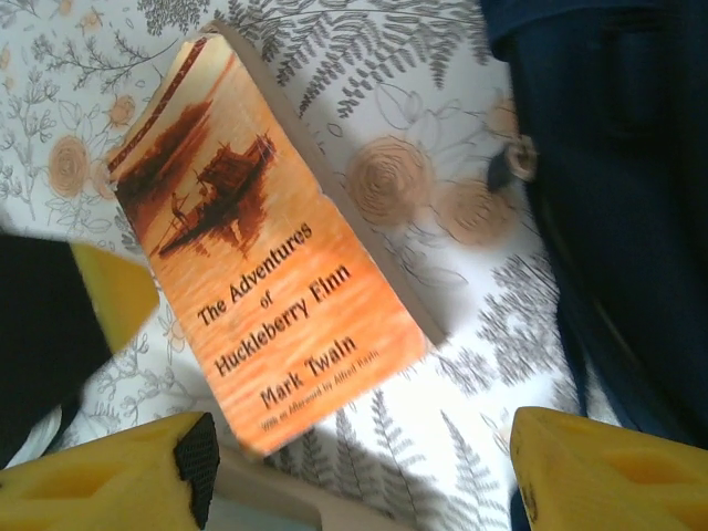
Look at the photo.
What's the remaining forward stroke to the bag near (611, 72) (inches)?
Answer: roughly 2.4 in
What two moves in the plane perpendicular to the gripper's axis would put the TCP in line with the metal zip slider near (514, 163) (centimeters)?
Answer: right by 5.0 cm and up by 4.3 cm
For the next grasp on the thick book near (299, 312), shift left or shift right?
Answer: left
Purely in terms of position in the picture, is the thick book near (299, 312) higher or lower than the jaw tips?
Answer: higher
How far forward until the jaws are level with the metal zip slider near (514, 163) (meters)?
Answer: roughly 0.069 m
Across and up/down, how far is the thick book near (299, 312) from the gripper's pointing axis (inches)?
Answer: left by 1.0 in and down by 0.9 in
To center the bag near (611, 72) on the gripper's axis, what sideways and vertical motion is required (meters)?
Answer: right by 0.070 m and up by 0.070 m
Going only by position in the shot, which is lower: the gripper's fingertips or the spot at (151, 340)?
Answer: the gripper's fingertips
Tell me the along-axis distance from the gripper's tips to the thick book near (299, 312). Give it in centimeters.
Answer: roughly 8.6 cm
